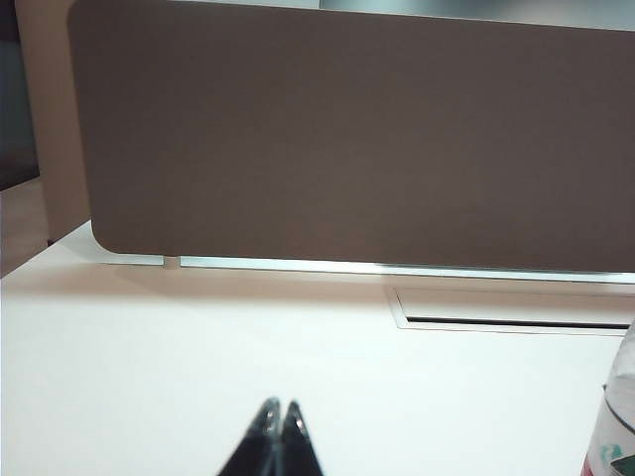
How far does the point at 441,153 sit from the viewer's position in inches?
22.77

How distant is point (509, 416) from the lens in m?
0.39

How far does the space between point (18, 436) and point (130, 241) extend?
0.33 metres

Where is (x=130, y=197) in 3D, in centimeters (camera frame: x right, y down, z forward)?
(-25.9, -5.5, 59.9)

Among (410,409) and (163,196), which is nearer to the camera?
(410,409)

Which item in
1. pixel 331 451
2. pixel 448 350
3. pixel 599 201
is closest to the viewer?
pixel 331 451

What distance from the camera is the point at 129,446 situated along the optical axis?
336mm

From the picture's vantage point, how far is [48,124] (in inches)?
55.18

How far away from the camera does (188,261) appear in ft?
2.17

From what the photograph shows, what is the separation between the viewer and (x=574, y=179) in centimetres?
59.7

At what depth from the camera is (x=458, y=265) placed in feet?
2.14

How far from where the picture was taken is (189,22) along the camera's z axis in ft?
1.68

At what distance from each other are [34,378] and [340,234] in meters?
0.38

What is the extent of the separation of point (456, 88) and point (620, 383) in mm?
418

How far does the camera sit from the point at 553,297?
0.62m

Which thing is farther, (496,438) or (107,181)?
(107,181)

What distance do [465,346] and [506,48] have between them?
13.66 inches

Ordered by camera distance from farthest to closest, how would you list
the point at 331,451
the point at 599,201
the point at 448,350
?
the point at 599,201 → the point at 448,350 → the point at 331,451

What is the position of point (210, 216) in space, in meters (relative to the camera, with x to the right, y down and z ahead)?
(-0.156, -0.031, 0.611)

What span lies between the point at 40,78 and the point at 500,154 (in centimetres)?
137.2

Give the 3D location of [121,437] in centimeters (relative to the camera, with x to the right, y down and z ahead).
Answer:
(-15.5, 15.1, 34.4)

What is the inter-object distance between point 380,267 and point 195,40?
0.39 meters

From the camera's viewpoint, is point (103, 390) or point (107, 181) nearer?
point (103, 390)
